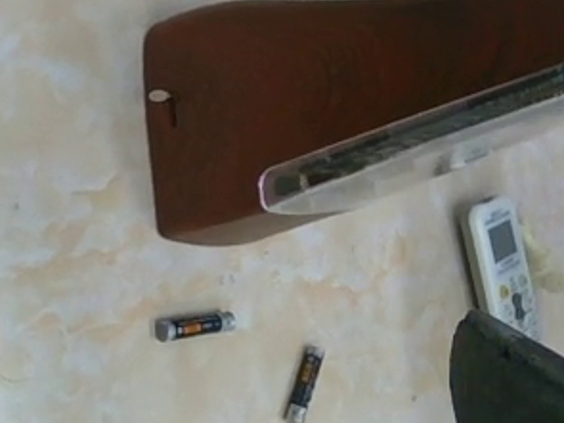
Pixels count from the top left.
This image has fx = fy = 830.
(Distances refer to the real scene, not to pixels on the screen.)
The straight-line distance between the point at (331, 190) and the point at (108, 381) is 0.131m.
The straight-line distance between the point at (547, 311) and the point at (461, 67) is 0.391m.
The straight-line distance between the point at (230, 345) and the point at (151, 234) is 0.073m.
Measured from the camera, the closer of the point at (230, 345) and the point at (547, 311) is the point at (230, 345).
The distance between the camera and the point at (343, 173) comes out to 0.329m.
